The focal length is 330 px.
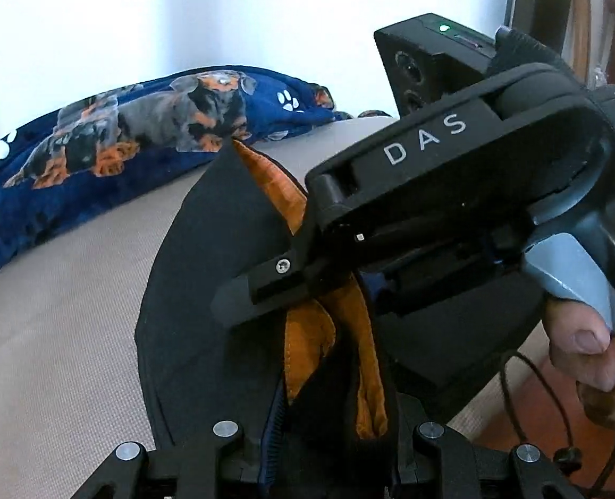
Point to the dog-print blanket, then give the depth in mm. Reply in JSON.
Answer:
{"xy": [113, 135], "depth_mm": 420}

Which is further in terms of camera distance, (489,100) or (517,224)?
(517,224)

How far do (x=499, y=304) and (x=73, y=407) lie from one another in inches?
16.18

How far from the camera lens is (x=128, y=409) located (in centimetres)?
21.1

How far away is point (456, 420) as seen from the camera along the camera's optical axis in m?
0.201

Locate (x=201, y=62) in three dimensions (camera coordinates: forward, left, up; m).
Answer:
(0.568, 0.220, 0.385)

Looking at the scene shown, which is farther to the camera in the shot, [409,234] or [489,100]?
[409,234]

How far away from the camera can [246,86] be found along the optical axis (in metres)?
0.534

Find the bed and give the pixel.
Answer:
(33,337)

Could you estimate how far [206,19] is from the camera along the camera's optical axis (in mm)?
518

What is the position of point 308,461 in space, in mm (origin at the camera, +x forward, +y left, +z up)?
(100, 1, -75)

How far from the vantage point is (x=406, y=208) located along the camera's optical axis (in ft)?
0.253

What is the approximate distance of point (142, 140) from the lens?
43.6 cm

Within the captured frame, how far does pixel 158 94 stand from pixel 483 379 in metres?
0.589

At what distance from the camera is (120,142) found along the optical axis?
1.389 feet

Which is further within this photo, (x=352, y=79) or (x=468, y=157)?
(x=352, y=79)

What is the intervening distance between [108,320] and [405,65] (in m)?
0.324

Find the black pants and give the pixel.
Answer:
[198, 294]

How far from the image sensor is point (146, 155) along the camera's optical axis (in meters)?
0.447

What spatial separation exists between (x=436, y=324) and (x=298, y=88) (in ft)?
1.986
